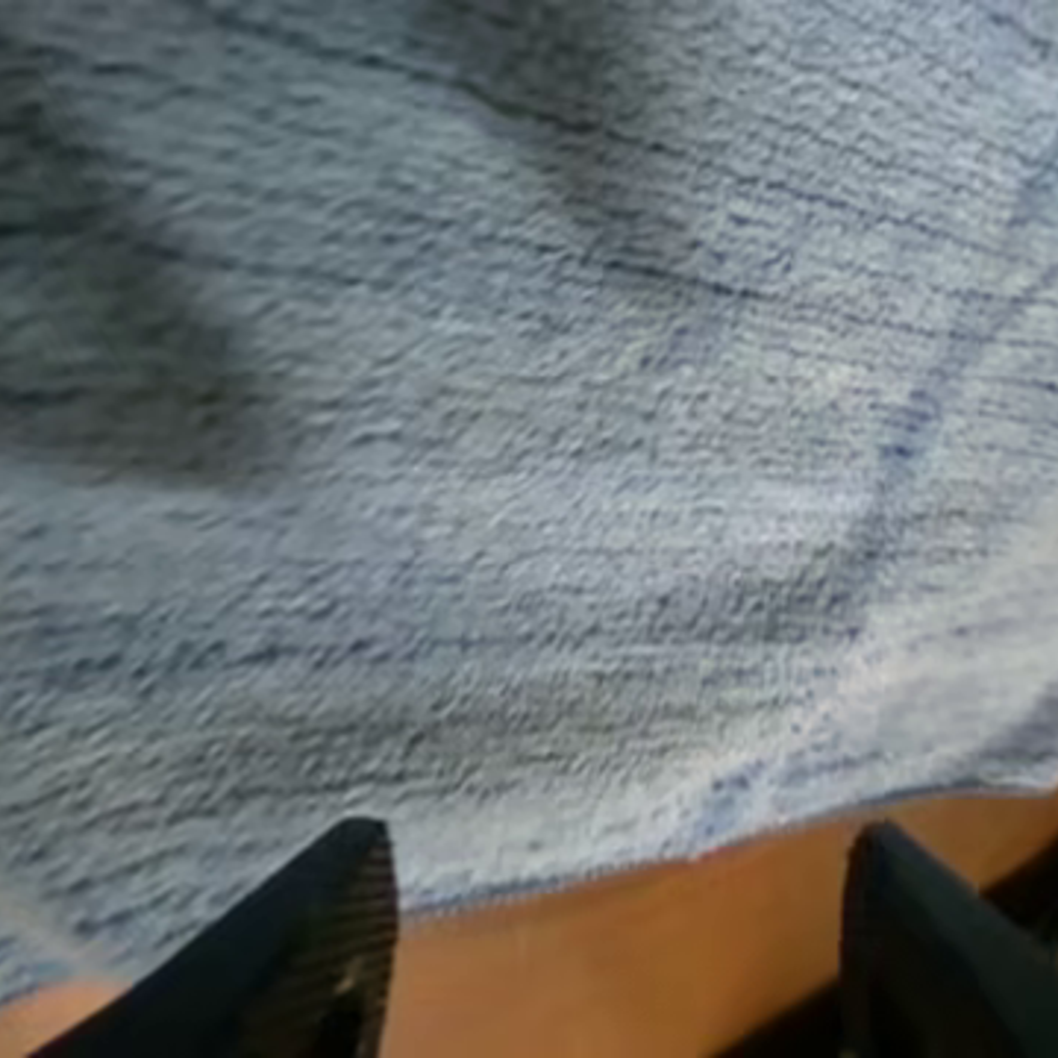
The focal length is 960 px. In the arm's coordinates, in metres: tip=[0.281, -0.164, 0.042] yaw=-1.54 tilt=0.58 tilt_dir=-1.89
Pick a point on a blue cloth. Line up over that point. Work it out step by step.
Blue cloth: pixel (559, 407)
Going straight down, the gripper lands at: (395, 570)
Gap right in the picture ~ 0.026 m
Gap up in the picture ~ 0.018 m
Picture right, in the arm's axes = (cos(yaw), sin(yaw)) = (cos(-1.54), sin(-1.54)) = (0.031, -1.000)
Picture up, in the arm's axes = (-sin(yaw), cos(yaw)) = (1.000, 0.031)
Move = gap right * picture right + gap up * picture up = 0.026 * (0.031, -1.000) + 0.018 * (1.000, 0.031) = (0.019, -0.025) m
Target = tip + move = (0.281, -0.164) + (0.019, -0.025) = (0.300, -0.189) m
Length of the move = sqrt(0.019**2 + (-0.025)**2) = 0.031 m
Already lined up (within 0.02 m)? 0.031 >= 0.02, so no
